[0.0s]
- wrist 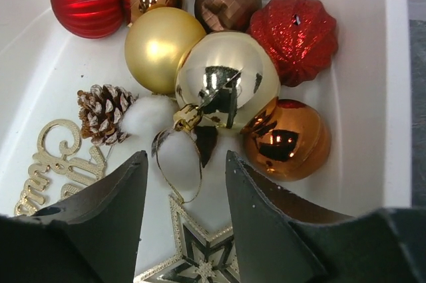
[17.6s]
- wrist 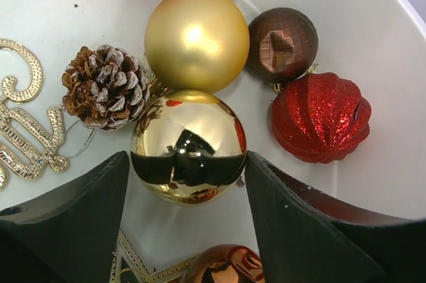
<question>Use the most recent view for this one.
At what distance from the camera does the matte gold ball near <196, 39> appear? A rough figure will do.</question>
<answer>Approximately 6 inches.</answer>
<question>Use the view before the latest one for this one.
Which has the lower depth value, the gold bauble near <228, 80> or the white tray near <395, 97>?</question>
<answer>The white tray is closer.</answer>
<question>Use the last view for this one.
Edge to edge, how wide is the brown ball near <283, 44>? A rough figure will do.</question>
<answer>Just about 2 inches.</answer>
